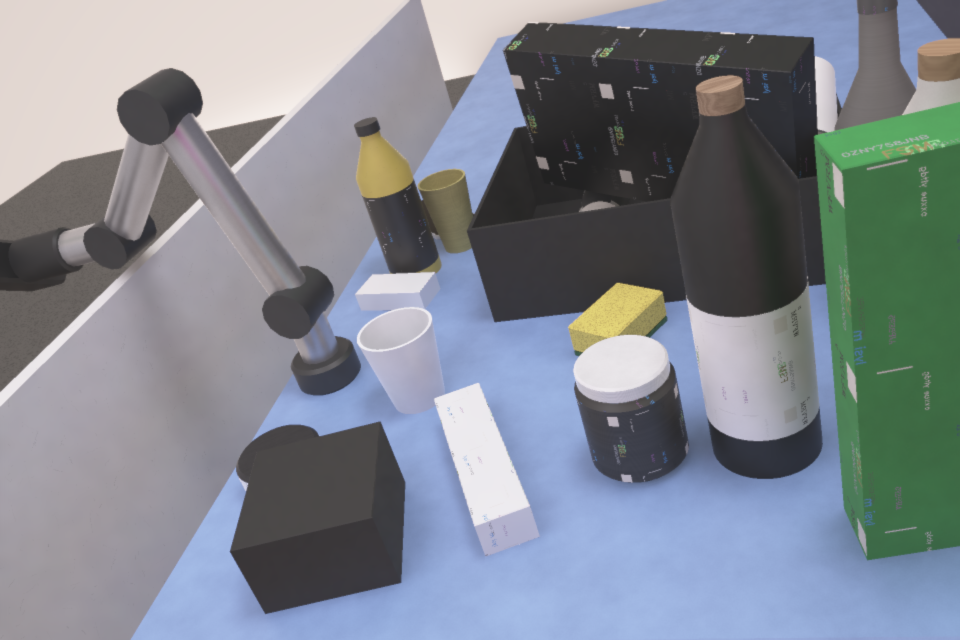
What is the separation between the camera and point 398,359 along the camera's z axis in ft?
2.85

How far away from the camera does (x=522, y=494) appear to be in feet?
2.35

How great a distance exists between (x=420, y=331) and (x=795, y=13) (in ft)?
3.90

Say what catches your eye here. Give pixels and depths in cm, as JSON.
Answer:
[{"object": "block", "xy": [397, 291], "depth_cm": 110.1}]

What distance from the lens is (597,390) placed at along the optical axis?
700 mm

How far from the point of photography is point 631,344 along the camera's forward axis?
73.8cm

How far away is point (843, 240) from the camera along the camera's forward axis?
498 mm

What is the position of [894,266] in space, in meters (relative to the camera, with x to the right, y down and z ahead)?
(0.232, -0.030, 0.499)

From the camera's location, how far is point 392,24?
1.96 metres

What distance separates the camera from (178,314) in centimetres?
112.4

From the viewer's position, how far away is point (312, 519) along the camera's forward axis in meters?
0.70

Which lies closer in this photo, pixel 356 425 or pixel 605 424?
pixel 605 424

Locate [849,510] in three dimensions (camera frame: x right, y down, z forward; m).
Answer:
(0.266, 0.137, 0.642)

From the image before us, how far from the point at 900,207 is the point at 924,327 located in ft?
0.27

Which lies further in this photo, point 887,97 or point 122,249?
point 122,249

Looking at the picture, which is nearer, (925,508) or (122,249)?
(925,508)

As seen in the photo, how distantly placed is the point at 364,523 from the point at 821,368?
430mm

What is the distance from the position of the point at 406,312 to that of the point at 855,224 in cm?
52.1
